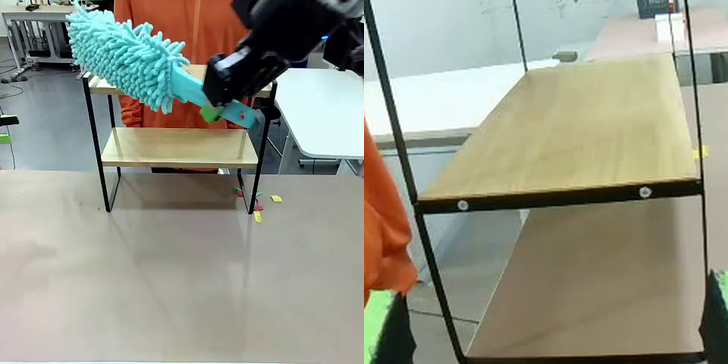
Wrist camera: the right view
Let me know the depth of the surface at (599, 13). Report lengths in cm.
I'd say 346.8 cm.

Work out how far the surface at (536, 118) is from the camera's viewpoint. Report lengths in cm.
It's 51.9 cm away.

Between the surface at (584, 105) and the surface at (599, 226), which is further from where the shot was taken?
The surface at (599, 226) is farther.

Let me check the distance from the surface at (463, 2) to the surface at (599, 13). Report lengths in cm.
Looks like 91.5 cm.

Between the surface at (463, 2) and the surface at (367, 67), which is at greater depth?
I'd go with the surface at (463, 2).

